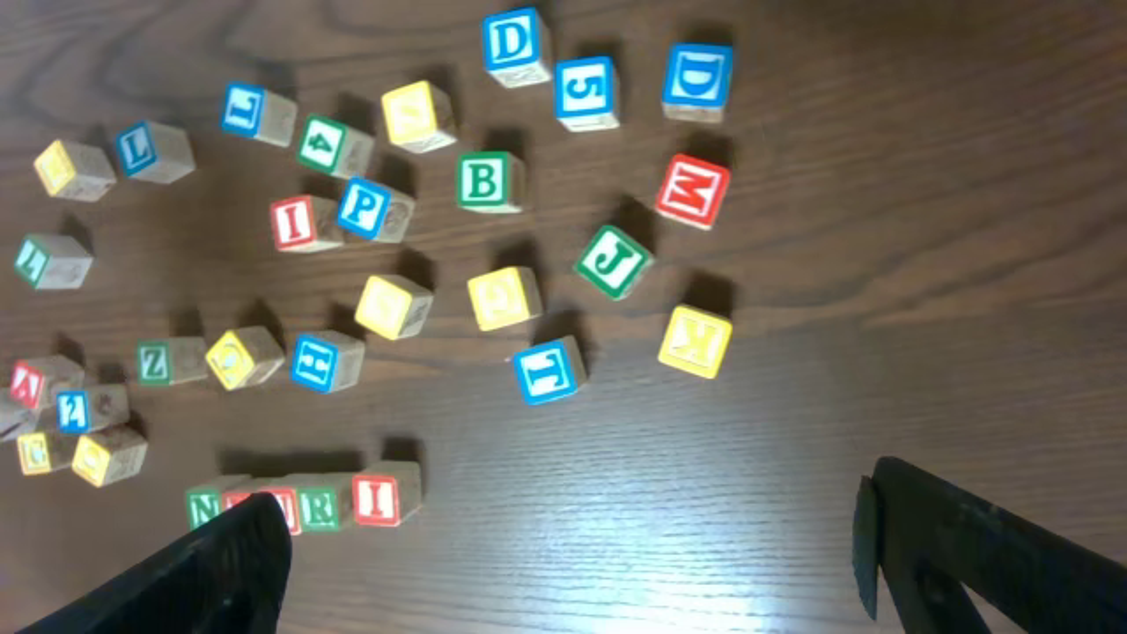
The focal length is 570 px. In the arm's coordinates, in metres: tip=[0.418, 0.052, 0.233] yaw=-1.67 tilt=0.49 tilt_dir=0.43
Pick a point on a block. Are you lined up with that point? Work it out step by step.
Block: at (698, 335)
Spot straight below the gripper: (671, 372)
Gap right in the picture ≈ 0.016 m
Gap up in the picture ≈ 0.023 m
Picture right, in the arm's axes = (cos(yaw), sin(yaw)) = (cos(-1.67), sin(-1.67)) = (-0.099, -0.995)
Picture up, in the arm's axes = (-sin(yaw), cos(yaw)) = (0.995, -0.099)
Move = gap right × picture right + gap up × picture up = 0.016 × (-0.099, -0.995) + 0.023 × (0.995, -0.099) = (0.021, -0.018) m
Goal = tip + move = (0.418, 0.052) + (0.021, -0.018) = (0.439, 0.034) m
Length of the move = √(0.021² + (-0.018)²) = 0.028 m
Lined up (within 0.02 m)? 0.028 ≥ 0.02, so no
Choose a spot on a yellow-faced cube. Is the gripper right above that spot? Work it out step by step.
Yellow-faced cube: at (502, 289)
Spot straight below the gripper: (671, 372)
Gap right in the picture ≈ -0.090 m
Gap up in the picture ≈ 0.046 m
Picture right, in the arm's axes = (cos(yaw), sin(yaw)) = (cos(-1.67), sin(-1.67)) = (-0.099, -0.995)
Picture up, in the arm's axes = (-sin(yaw), cos(yaw)) = (0.995, -0.099)
Move = gap right × picture right + gap up × picture up = -0.090 × (-0.099, -0.995) + 0.046 × (0.995, -0.099) = (0.055, 0.085) m
Goal = tip + move = (0.418, 0.052) + (0.055, 0.085) = (0.473, 0.137) m
Length of the move = √(0.055² + 0.085²) = 0.101 m
Lined up (within 0.02 m)? 0.101 ≥ 0.02, so no
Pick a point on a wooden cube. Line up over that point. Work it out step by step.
Wooden cube: at (397, 302)
Spot straight below the gripper: (671, 372)
Gap right in the picture ≈ -0.156 m
Gap up in the picture ≈ 0.040 m
Picture right, in the arm's axes = (cos(yaw), sin(yaw)) = (cos(-1.67), sin(-1.67)) = (-0.099, -0.995)
Picture up, in the arm's axes = (-sin(yaw), cos(yaw)) = (0.995, -0.099)
Move = gap right × picture right + gap up × picture up = -0.156 × (-0.099, -0.995) + 0.040 × (0.995, -0.099) = (0.055, 0.151) m
Goal = tip + move = (0.418, 0.052) + (0.055, 0.151) = (0.473, 0.203) m
Length of the move = √(0.055² + 0.151²) = 0.161 m
Lined up already (within 0.02 m)? 0.161 ≥ 0.02, so no
